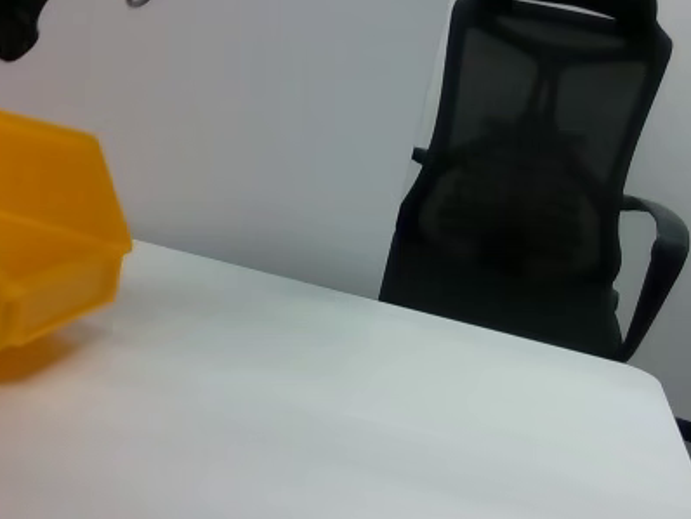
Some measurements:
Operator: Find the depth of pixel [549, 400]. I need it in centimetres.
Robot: 71cm
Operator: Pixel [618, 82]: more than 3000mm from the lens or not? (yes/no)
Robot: no
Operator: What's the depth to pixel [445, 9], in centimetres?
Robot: 86cm
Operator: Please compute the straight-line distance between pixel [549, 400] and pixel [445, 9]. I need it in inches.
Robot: 13in
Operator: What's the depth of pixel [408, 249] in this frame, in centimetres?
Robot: 240cm
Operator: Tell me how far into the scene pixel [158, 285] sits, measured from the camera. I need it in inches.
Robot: 30in
